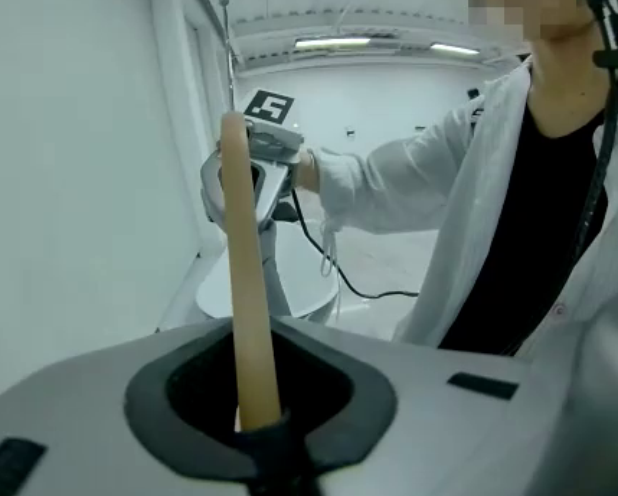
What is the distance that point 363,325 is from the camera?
188.6 cm

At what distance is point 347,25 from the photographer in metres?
2.13

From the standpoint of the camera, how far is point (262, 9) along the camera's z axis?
1649mm

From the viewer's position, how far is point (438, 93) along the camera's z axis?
424.8 cm

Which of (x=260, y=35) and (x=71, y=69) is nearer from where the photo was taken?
(x=71, y=69)

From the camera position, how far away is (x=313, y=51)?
10.283 feet

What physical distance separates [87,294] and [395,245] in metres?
3.08

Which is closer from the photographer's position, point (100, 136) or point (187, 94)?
point (100, 136)

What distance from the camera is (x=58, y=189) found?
344 millimetres

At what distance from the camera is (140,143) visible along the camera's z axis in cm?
75.2

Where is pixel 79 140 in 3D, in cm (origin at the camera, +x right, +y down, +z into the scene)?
(-72.9, -33.3, 39.7)

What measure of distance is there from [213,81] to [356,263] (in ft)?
8.44

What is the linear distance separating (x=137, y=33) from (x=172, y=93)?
0.42 meters

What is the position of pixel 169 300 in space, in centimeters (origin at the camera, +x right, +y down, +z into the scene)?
(-73.0, 31.2, 101.4)

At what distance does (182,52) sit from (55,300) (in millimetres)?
1476

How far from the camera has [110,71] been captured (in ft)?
1.52

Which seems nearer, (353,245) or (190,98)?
(190,98)

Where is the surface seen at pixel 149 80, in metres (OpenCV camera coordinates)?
(-0.838, -0.923, 0.756)

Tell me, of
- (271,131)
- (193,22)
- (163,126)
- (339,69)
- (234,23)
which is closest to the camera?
(271,131)

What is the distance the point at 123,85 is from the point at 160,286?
39.67 inches

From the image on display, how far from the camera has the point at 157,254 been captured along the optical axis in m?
0.92

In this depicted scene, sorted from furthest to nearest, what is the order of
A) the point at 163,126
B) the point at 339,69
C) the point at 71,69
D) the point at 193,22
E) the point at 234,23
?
the point at 339,69
the point at 234,23
the point at 193,22
the point at 163,126
the point at 71,69

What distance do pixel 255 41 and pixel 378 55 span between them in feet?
8.05
